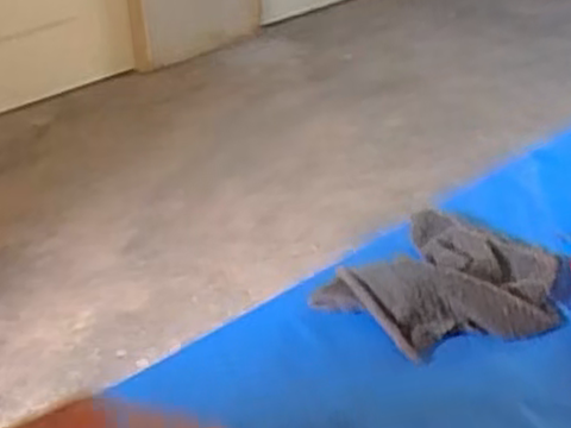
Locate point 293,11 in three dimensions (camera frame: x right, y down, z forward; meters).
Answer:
(0.026, -0.682, 2.909)

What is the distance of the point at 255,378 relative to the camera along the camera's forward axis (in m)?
0.513

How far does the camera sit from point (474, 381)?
505 mm

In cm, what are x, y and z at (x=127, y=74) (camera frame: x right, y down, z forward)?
(-48.0, -42.6, 265.0)

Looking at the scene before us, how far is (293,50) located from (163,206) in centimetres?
90.2

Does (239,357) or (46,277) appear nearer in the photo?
(239,357)

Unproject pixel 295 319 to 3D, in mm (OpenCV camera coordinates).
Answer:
(7, 67, 557)

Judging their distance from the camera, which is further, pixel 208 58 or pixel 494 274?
pixel 208 58

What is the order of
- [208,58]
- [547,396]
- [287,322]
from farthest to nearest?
1. [208,58]
2. [287,322]
3. [547,396]

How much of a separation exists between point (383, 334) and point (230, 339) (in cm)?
9.6

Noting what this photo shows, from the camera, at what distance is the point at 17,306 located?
161.5 centimetres

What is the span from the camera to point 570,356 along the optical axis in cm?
51.9

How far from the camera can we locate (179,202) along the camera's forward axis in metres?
1.962

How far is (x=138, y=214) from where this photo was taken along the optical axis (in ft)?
6.460

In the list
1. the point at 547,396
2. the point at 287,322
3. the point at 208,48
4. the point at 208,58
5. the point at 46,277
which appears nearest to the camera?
the point at 547,396

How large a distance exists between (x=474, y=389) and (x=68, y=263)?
52.22 inches

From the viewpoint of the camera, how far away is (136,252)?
174.6 centimetres

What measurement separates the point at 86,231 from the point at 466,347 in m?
1.453

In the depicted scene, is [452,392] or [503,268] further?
[503,268]

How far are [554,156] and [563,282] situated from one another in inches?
6.35

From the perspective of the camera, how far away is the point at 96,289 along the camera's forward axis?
1.668 meters

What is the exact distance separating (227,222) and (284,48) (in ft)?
3.081

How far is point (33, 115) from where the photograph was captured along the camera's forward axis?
2.366 m
